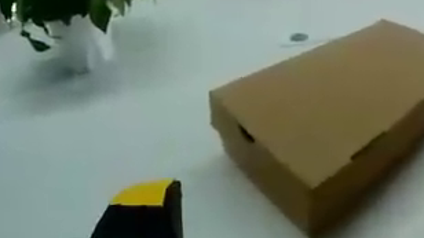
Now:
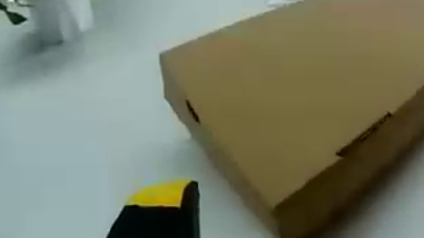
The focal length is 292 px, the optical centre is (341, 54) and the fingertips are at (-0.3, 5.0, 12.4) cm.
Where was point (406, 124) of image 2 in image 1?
[398, 139]
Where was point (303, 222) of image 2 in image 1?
[324, 211]
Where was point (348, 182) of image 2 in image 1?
[358, 181]
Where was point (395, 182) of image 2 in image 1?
[391, 184]
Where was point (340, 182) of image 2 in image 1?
[351, 181]
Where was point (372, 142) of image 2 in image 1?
[373, 152]
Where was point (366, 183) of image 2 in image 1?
[369, 185]
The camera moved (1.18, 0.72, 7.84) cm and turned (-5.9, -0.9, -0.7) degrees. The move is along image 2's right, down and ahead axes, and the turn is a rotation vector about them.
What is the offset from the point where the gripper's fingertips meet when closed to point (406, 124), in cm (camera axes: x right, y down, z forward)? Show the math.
Same point in image 1: (398, 139)
Lens distortion: too large to triangulate
Depth: about 18.9 cm
Right of the camera: about 4.4 cm
Down from the camera: about 4.7 cm
From the fingertips = (right, down, depth) - fingertips = (4.4, 4.7, 18.9) - (-0.3, 5.0, 12.4) = (4.7, -0.3, 6.5) cm
Would the fingertips close on that exact spot? no
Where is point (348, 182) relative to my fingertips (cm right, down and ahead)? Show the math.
Same point in image 1: (358, 181)
Lens distortion: too large to triangulate
Depth: about 15.8 cm
Right of the camera: about 0.5 cm
Down from the camera: about 7.5 cm
From the fingertips = (right, down, depth) - fingertips = (0.5, 7.5, 15.8) - (-0.3, 5.0, 12.4) = (0.8, 2.5, 3.4) cm
Would the fingertips close on that exact spot? no
